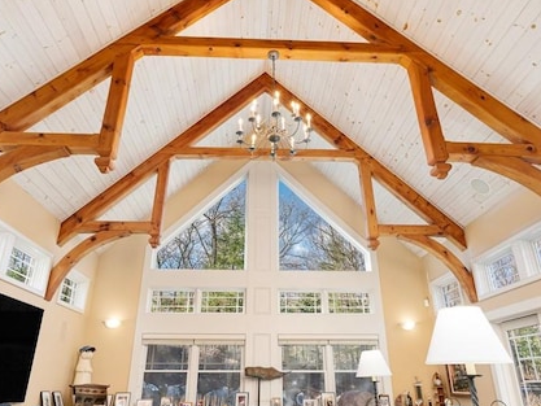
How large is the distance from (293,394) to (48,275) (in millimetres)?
4170

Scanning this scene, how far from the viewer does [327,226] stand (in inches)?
300

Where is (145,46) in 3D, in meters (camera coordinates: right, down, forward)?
(-1.30, -1.63, 4.15)

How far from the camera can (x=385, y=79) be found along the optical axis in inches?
199

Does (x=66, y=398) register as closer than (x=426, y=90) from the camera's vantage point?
No

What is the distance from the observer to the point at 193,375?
637 centimetres

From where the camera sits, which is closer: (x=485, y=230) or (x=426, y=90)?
(x=426, y=90)

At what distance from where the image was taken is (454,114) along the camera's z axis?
4.72 metres

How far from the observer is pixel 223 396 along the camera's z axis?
248 inches

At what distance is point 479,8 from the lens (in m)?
3.65

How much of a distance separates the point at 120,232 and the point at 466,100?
4.77 metres

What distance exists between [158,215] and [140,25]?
2.58 metres

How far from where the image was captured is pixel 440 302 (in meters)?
6.85

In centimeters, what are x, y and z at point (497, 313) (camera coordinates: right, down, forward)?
(298, 145, 512)

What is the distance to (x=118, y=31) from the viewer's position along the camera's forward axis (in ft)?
13.5

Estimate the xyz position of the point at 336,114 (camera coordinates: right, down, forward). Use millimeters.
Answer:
(1054, -1399, 6293)

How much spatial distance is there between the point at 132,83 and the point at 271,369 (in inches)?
186

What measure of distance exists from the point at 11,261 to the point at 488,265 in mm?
6317

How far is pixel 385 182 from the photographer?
245 inches

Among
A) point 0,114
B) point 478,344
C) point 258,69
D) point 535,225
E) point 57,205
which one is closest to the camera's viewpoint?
point 478,344

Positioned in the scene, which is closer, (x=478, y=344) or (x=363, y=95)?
(x=478, y=344)

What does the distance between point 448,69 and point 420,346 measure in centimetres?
468

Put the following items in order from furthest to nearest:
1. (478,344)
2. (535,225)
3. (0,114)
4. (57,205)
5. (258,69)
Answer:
(258,69) > (57,205) > (535,225) > (0,114) > (478,344)
